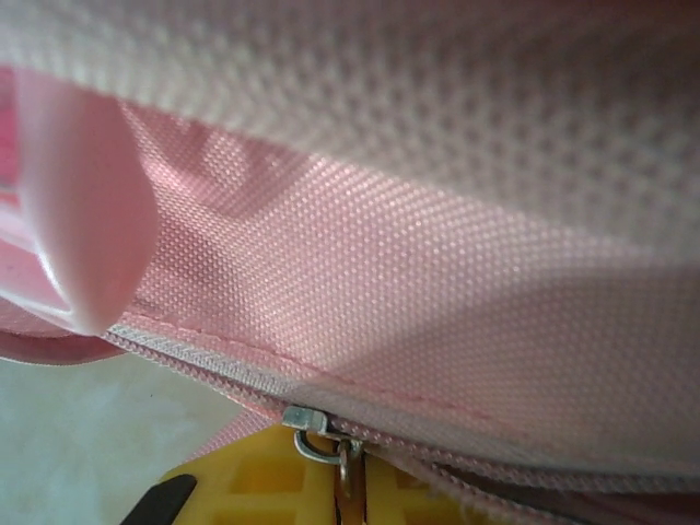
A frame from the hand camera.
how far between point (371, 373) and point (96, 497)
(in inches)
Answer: Roughly 3.8 inches in a straight line.
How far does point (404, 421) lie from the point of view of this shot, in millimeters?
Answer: Close to 70 millimeters.
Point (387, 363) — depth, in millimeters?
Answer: 70 millimeters, roughly.
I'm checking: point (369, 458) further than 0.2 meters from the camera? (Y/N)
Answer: N.
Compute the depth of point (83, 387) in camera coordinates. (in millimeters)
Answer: About 132 millimeters.
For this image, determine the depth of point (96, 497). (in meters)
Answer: I'd estimate 0.116 meters.
